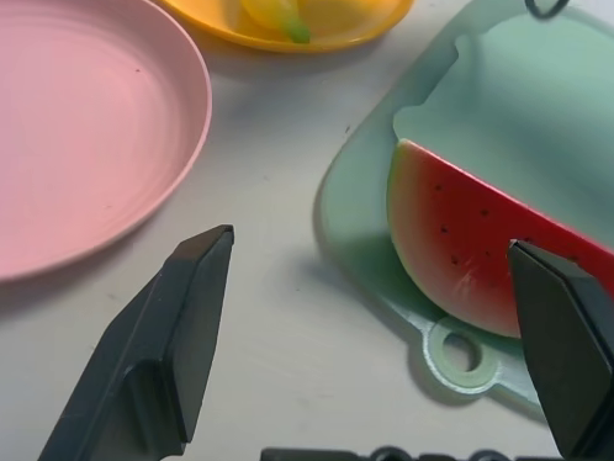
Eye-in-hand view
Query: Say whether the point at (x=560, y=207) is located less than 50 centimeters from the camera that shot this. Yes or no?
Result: Yes
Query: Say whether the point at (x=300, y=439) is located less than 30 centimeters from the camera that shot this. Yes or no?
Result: Yes
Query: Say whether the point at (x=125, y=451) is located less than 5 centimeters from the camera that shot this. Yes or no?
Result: No
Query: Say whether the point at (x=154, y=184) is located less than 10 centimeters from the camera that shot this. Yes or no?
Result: No
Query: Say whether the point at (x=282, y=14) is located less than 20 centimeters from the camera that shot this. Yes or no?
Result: No
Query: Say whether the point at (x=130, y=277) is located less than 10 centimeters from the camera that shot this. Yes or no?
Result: No
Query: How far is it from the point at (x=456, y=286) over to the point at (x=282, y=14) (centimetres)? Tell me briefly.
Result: 20.4 centimeters
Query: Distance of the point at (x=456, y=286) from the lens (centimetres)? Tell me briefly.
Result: 21.5 centimeters, roughly.
